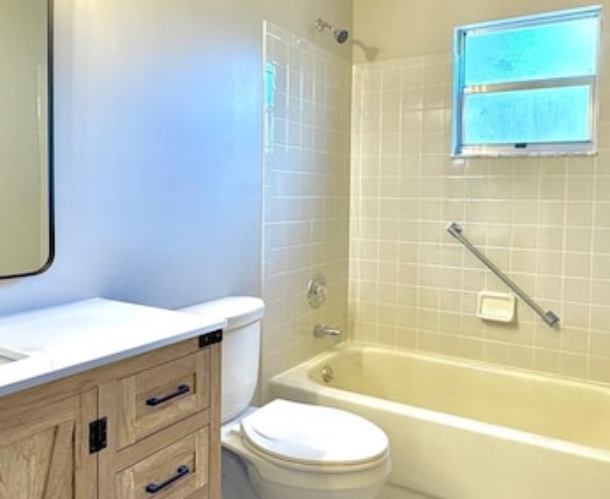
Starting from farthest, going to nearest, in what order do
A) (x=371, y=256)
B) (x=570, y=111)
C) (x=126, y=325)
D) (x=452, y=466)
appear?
(x=371, y=256), (x=570, y=111), (x=452, y=466), (x=126, y=325)

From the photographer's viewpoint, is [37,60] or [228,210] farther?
[228,210]

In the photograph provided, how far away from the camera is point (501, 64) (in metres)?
2.66

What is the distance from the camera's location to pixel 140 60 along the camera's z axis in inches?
65.9

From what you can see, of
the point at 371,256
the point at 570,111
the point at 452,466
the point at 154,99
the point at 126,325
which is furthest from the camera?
the point at 371,256

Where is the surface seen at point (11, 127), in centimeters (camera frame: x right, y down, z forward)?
(-76, -32, 137)

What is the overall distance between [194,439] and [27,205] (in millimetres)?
751

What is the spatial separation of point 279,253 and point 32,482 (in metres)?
1.54

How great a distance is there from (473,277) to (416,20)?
1361 mm

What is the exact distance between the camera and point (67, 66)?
1460 mm

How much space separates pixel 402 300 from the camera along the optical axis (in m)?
2.93

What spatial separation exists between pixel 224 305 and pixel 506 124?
1.71 meters

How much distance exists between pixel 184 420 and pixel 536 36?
239 cm

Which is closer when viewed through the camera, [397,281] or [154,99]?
[154,99]

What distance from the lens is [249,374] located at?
192 cm

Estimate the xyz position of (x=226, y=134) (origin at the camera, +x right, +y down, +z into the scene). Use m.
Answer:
(-0.30, -0.44, 2.04)

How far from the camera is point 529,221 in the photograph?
2.58 meters

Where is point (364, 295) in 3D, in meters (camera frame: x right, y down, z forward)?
(0.33, 0.25, 3.03)

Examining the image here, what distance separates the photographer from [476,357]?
2.75 meters

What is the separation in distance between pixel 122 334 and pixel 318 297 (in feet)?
5.20

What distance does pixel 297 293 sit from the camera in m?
2.55

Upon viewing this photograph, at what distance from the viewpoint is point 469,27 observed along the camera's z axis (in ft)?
8.66
